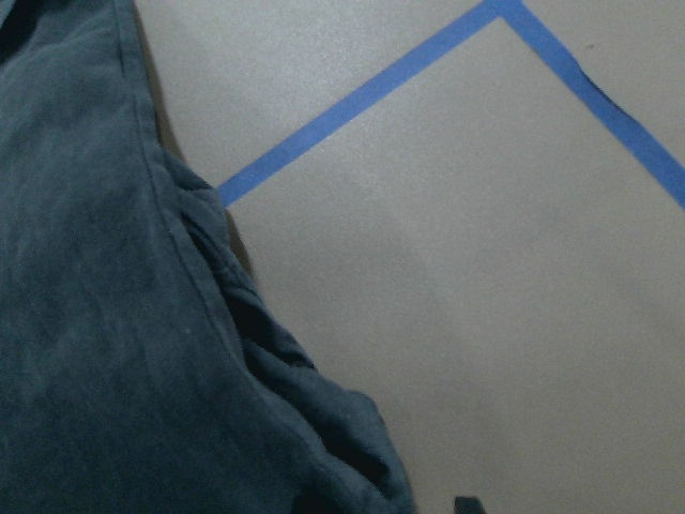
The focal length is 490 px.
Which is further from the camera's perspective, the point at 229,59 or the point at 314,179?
the point at 229,59

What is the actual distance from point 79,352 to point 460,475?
0.14 m

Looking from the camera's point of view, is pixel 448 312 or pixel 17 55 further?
pixel 17 55

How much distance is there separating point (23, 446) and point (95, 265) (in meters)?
0.07

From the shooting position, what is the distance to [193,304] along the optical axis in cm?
16.2

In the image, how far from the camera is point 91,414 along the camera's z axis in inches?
6.71

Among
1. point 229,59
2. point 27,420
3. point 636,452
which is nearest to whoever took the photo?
point 636,452

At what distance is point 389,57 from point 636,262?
0.12 meters

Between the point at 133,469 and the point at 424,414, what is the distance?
0.330 feet

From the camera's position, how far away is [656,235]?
17.0 cm

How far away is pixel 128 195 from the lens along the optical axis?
0.563ft

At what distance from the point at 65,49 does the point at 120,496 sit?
17.5cm

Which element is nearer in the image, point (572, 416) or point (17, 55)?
point (572, 416)

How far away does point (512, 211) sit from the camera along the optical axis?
0.18 meters

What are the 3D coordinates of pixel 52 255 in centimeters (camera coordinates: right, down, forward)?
(-10.5, 0.0, 17.9)

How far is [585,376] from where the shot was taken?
0.536 feet

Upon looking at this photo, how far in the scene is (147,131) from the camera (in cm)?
18.0

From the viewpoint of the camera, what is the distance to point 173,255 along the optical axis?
0.16 meters

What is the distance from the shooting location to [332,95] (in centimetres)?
20.6

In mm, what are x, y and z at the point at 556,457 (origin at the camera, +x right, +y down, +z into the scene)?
(68, 65, 159)

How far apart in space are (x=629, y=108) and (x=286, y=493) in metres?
0.18

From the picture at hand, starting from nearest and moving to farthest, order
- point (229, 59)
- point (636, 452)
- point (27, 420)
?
point (636, 452) < point (27, 420) < point (229, 59)

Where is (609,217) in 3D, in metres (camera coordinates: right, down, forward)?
(0.093, -0.013, 0.174)
